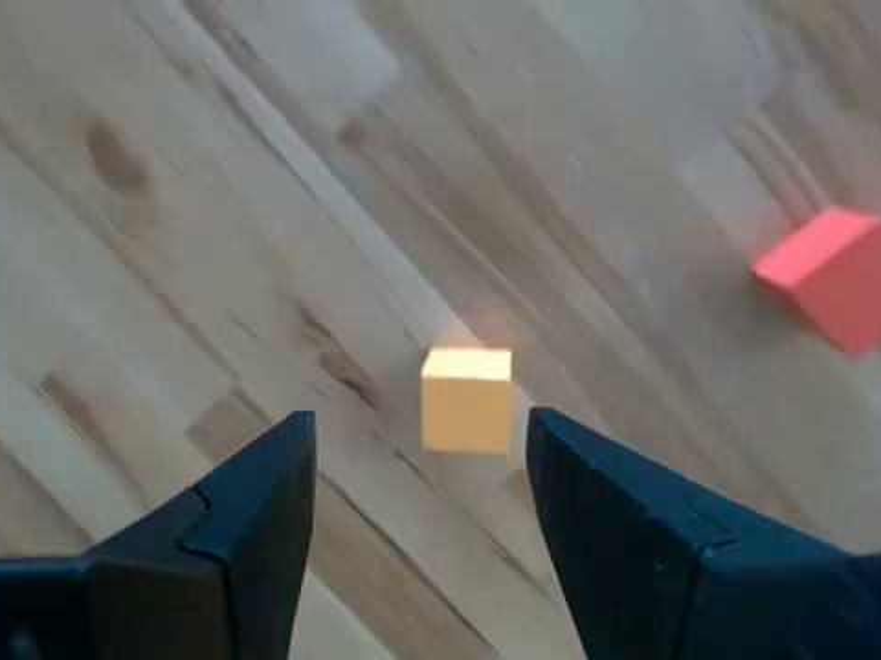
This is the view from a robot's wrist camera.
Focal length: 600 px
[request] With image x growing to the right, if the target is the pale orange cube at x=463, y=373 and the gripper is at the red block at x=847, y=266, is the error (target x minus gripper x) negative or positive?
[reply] Negative
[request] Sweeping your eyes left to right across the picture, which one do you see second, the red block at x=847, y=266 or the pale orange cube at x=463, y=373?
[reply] The red block
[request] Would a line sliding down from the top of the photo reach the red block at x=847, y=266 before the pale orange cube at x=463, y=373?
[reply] Yes
